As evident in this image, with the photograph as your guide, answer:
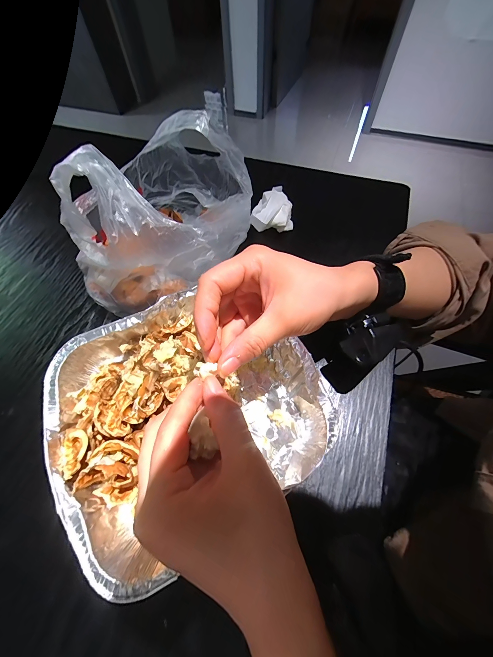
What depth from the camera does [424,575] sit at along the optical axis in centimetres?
27.2

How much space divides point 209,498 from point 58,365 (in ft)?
0.68

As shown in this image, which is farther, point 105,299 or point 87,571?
point 105,299

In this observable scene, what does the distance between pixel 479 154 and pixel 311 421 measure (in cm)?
228.2

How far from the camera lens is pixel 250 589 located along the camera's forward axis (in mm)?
113

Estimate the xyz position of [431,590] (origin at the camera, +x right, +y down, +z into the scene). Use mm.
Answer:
(194, 275, 265)

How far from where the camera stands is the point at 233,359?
16.6 cm

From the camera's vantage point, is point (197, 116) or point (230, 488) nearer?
point (230, 488)

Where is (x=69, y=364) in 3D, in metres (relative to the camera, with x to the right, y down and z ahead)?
(-0.173, 0.035, 0.247)

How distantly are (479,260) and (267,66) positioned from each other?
7.813 feet

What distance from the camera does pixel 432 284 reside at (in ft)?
0.86

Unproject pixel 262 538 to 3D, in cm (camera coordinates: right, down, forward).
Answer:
(0.8, 9.9, 12.0)

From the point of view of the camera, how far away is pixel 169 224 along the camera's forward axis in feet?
0.72

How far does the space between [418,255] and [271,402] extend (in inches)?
8.66

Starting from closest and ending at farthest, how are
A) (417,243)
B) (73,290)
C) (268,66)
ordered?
(417,243)
(73,290)
(268,66)

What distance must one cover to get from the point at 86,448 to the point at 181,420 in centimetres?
12.1

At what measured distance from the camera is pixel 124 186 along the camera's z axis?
0.671ft

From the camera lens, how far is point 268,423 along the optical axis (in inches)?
9.75

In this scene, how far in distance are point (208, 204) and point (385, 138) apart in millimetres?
2041

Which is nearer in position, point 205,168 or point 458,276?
point 458,276

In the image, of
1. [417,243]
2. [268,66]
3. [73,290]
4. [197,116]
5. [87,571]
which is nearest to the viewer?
[87,571]

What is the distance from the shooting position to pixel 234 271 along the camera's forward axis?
16.8 centimetres

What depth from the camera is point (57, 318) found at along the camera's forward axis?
0.32 m
